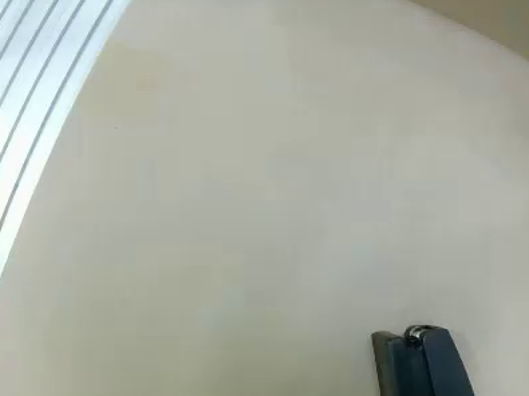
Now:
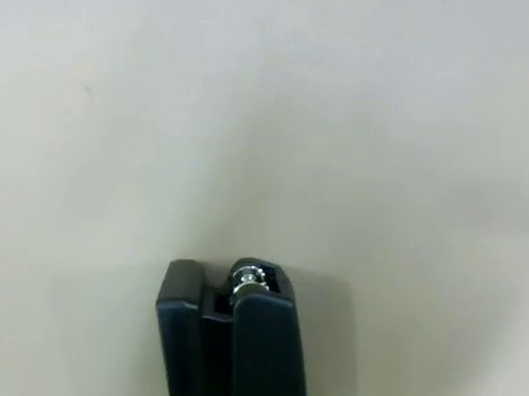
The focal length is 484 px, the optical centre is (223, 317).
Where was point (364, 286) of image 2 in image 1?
[462, 339]
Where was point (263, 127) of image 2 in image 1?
[409, 254]
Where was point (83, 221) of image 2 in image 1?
[311, 303]
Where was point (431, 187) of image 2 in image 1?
[492, 282]
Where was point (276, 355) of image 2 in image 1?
[430, 362]
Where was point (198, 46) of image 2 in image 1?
[376, 210]
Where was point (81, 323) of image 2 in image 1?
[302, 365]
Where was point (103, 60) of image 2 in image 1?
[326, 214]
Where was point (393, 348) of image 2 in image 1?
[479, 376]
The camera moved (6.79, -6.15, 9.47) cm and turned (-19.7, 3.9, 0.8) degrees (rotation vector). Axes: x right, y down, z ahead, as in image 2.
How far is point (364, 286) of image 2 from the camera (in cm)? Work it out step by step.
Match in image 1: (462, 339)
Lens distortion: too large to triangulate
Depth ≈ 13.6 cm
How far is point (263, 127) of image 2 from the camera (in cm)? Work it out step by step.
Match in image 1: (409, 254)
Lens distortion: too large to triangulate
Depth ≈ 12.0 cm
